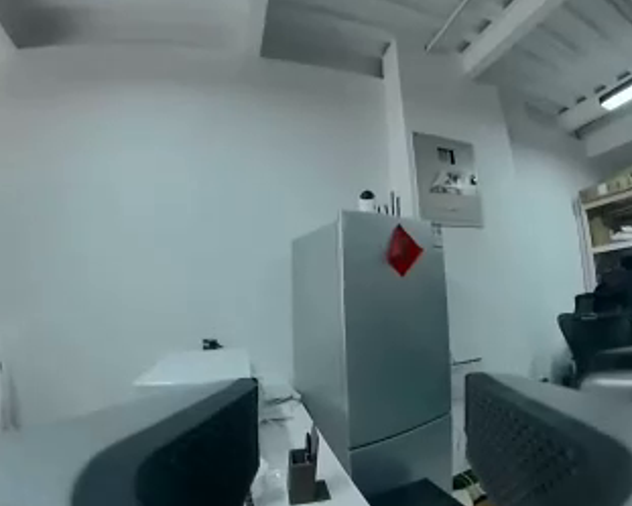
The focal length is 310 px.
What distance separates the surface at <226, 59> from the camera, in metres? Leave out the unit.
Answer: 1.654
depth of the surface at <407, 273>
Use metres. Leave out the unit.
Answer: 1.120
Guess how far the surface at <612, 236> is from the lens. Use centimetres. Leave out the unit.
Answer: 189.6
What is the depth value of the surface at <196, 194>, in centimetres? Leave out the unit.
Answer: 151.9
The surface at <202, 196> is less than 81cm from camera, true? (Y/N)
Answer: N
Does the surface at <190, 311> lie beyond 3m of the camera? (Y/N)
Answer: N
